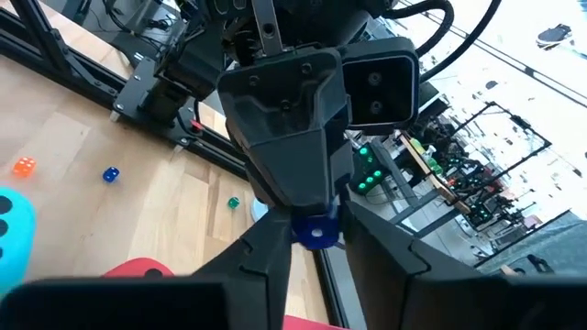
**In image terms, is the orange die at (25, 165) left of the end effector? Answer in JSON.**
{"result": true}

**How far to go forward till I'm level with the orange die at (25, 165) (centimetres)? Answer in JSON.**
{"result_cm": 19.3}

